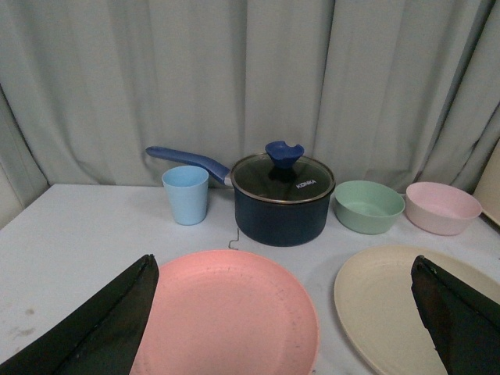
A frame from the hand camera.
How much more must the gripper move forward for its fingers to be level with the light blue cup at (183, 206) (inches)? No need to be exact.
around 14 in
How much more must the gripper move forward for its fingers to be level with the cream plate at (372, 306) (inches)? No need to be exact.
around 8 in
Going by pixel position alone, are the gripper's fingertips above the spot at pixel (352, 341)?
yes
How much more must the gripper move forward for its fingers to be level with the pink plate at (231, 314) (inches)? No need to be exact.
around 7 in
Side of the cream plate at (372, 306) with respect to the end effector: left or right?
right
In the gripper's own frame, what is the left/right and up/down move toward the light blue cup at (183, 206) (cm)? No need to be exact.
left: 12 cm, then down: 21 cm
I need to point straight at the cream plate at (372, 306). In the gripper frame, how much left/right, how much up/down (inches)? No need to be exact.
right: 6 in, then down: 10 in
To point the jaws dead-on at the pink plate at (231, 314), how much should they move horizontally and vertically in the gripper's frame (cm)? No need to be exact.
left: 3 cm, then down: 25 cm
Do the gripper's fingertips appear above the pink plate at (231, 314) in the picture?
yes
